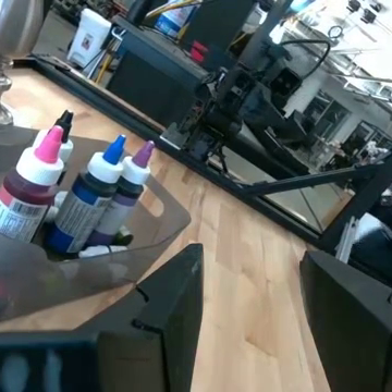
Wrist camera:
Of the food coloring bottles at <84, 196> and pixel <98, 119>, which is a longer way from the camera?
Pixel <98, 119>
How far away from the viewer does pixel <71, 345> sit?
1.4 inches
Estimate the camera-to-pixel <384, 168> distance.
25.8 inches
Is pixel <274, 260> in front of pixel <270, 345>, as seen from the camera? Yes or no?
No
